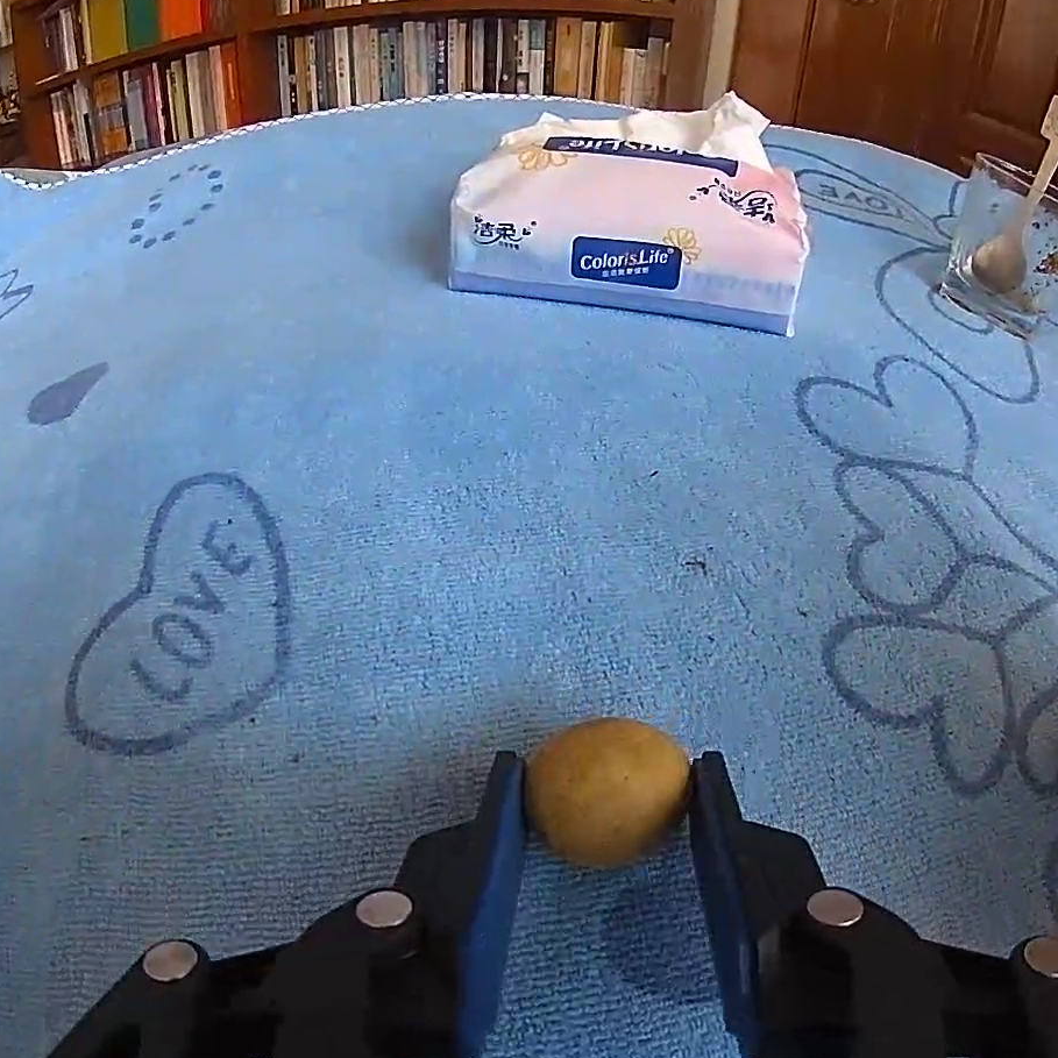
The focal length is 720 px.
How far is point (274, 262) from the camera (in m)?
0.254
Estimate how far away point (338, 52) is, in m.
0.960
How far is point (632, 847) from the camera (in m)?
0.112
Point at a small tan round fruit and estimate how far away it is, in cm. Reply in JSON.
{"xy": [608, 787], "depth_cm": 11.0}
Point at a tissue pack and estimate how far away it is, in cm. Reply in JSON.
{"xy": [666, 214], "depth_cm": 21.7}
